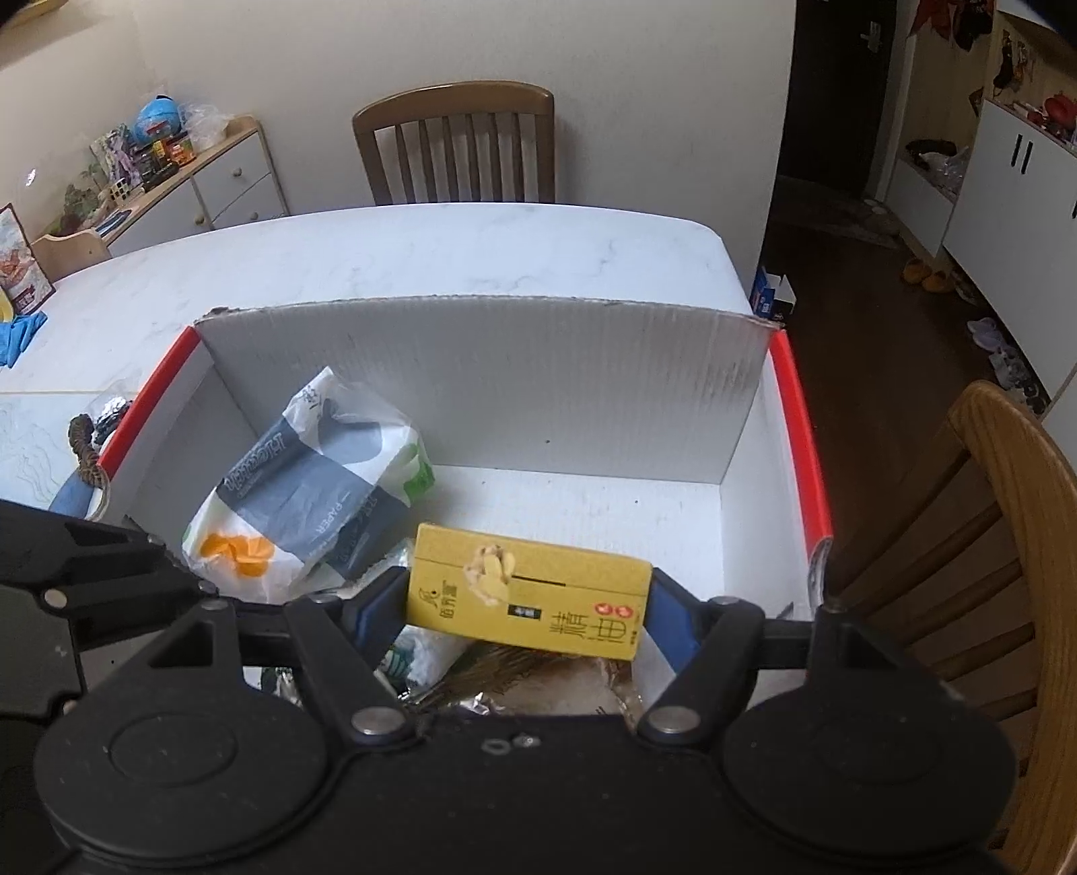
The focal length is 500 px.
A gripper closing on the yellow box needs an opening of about 2.8cm.
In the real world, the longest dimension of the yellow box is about 6.3cm.
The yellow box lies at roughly 12.9cm from the camera.
